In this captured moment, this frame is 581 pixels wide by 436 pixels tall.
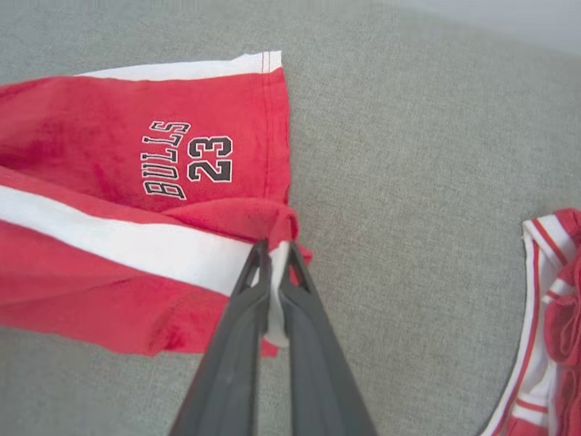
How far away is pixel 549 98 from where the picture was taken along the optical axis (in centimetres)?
24.6

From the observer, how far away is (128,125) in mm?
223

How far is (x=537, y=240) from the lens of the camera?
0.635 ft

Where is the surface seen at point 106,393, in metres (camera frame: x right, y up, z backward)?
(-0.121, -0.115, -0.179)

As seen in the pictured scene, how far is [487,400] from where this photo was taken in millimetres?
171

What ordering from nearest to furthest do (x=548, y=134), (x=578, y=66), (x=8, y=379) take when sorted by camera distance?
1. (x=8, y=379)
2. (x=548, y=134)
3. (x=578, y=66)

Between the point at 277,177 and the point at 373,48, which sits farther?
the point at 373,48

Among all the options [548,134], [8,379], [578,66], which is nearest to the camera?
[8,379]

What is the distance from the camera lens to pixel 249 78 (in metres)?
0.24

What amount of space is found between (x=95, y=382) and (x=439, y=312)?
0.23 meters

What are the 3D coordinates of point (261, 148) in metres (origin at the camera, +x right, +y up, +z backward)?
(-0.021, 0.051, -0.220)

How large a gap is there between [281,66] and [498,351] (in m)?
0.26

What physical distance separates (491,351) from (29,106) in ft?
1.20

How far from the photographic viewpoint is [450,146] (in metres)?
0.22

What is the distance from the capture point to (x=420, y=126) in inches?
9.06

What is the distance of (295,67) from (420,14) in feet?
0.45

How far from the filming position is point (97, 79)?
236 millimetres

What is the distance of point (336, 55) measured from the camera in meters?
0.26

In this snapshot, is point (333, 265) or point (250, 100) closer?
point (333, 265)

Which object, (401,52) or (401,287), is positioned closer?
(401,287)

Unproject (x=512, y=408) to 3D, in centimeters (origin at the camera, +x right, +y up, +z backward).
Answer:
(13.1, -11.2, -16.2)

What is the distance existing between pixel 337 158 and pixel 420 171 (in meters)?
0.06

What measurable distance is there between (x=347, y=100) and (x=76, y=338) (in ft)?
0.84
